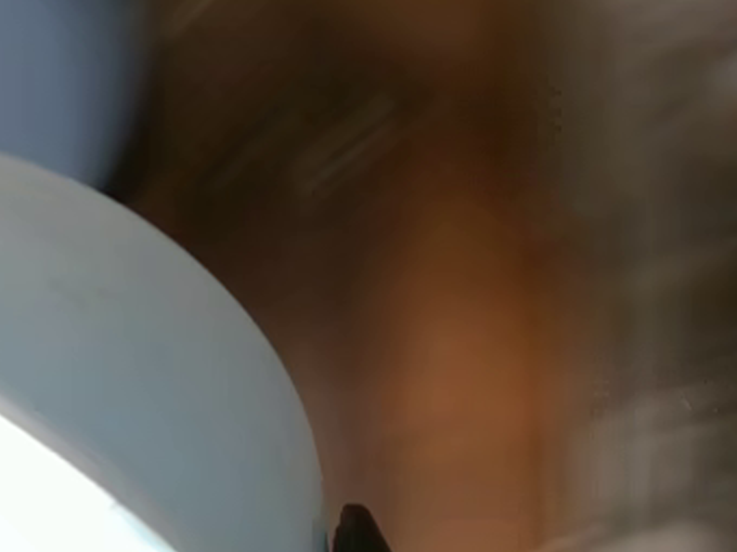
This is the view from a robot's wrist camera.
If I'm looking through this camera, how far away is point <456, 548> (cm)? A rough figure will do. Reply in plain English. 28cm from the camera.
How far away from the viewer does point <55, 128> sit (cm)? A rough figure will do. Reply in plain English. I'd say 30cm.
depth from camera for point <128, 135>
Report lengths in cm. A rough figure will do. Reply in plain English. Looks like 30cm.
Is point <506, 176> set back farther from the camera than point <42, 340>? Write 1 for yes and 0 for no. 1
